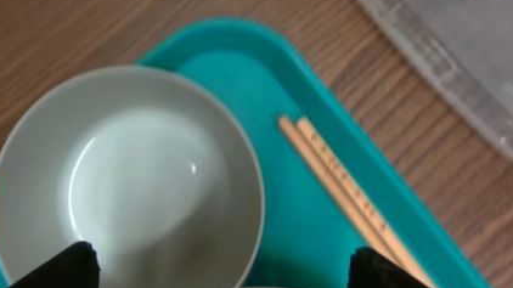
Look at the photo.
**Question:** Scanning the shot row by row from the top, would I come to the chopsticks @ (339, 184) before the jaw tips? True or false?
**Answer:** True.

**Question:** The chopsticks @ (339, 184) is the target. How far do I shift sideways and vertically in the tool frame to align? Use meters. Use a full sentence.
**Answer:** Aligning the claw with the chopsticks @ (339, 184) in the gripper's own frame takes 0.062 m right and 0.050 m down.

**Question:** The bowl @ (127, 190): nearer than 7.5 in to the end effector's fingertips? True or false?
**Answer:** true

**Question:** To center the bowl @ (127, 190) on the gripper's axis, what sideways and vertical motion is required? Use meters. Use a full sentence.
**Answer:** Aligning the claw with the bowl @ (127, 190) in the tool frame takes 0.053 m left and 0.056 m down.

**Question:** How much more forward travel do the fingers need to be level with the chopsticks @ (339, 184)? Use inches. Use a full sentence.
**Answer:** Along where the gripper points, the separation between its tips and the chopsticks @ (339, 184) is 4.1 in.

